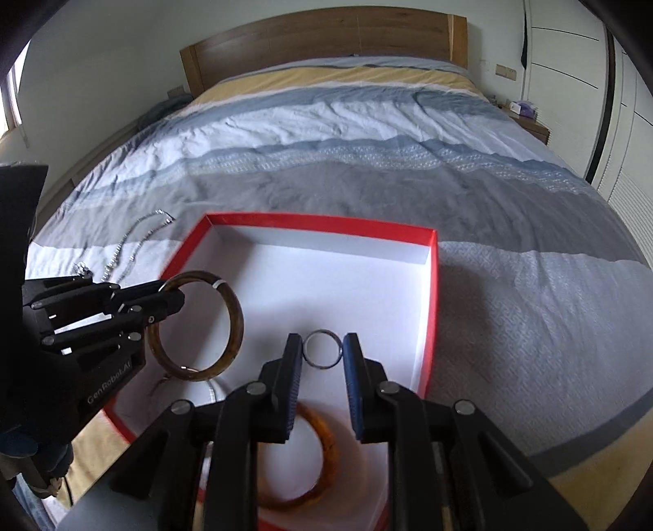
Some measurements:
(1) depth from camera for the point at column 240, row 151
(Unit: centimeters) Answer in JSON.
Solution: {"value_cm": 40}
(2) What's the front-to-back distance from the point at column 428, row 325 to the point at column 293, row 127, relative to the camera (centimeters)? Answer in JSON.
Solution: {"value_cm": 33}
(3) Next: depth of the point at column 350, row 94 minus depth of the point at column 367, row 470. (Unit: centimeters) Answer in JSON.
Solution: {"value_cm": 56}
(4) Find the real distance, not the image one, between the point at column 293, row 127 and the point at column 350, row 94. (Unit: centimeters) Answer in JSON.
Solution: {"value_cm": 39}
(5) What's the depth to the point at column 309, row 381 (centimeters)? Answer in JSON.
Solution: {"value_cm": 15}
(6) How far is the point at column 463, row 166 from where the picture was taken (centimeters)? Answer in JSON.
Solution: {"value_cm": 29}
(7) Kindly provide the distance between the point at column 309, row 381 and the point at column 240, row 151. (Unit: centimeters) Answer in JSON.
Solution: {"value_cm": 41}
